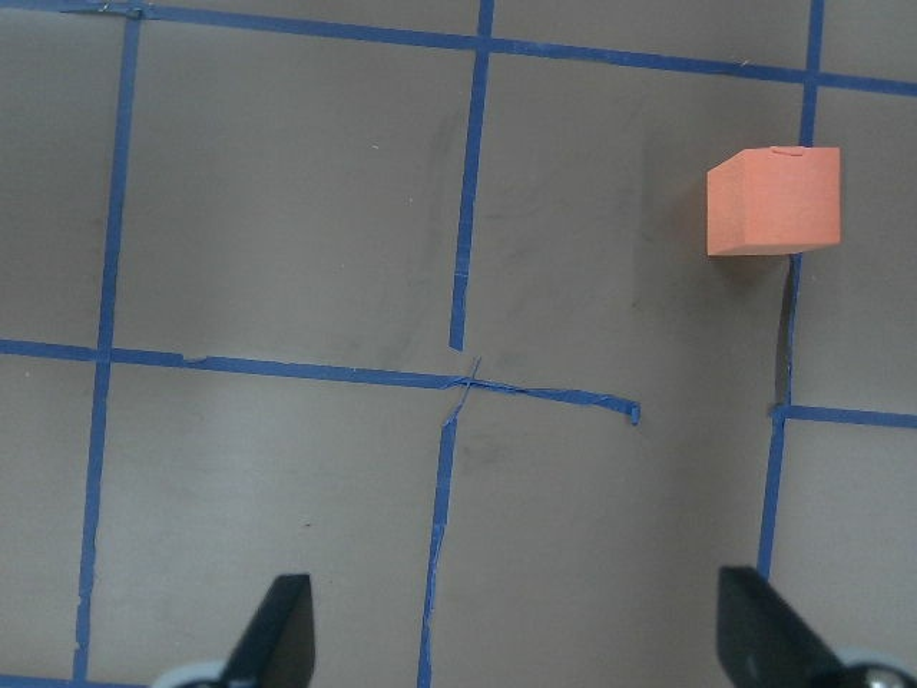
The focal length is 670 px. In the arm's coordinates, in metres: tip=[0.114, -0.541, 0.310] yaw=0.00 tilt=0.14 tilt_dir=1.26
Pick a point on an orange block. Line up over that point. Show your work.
Orange block: at (771, 197)
Going straight down, the gripper lands at: (463, 441)
Error right in the picture ≈ 0.192 m
Error up in the picture ≈ 0.155 m
Picture right, in the arm's axes = (cos(yaw), sin(yaw)) = (cos(0.00), sin(0.00)) = (1.000, 0.000)
Picture up, in the arm's axes = (-sin(yaw), cos(yaw)) = (0.000, 1.000)
Move = error right * picture right + error up * picture up = 0.192 * (1.000, 0.000) + 0.155 * (0.000, 1.000) = (0.192, 0.155) m
Target = tip + move = (0.114, -0.541) + (0.192, 0.155) = (0.306, -0.386) m
Distance to move = sqrt(0.192^2 + 0.155^2) = 0.247 m
Lined up to begin with (within 0.02 m)? 0.247 >= 0.02, so no
